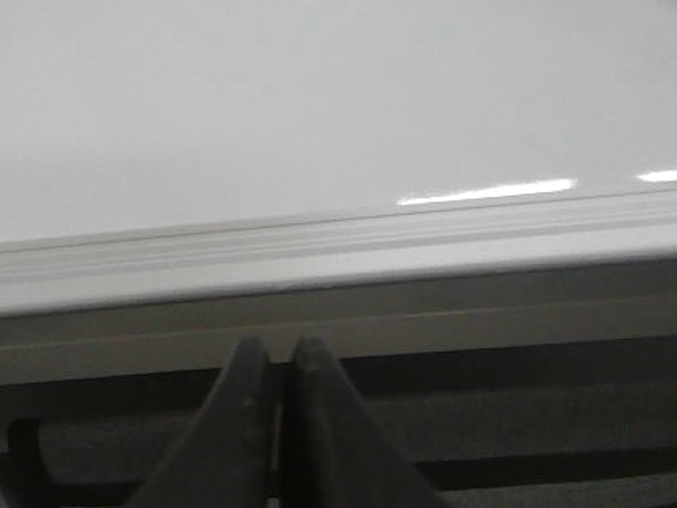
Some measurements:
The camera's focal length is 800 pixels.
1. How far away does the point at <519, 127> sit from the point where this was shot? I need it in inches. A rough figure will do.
9 in.
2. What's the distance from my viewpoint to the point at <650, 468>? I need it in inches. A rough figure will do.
13 in.
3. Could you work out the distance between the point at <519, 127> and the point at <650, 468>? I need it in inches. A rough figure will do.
7 in.
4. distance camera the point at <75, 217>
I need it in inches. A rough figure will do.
9 in.
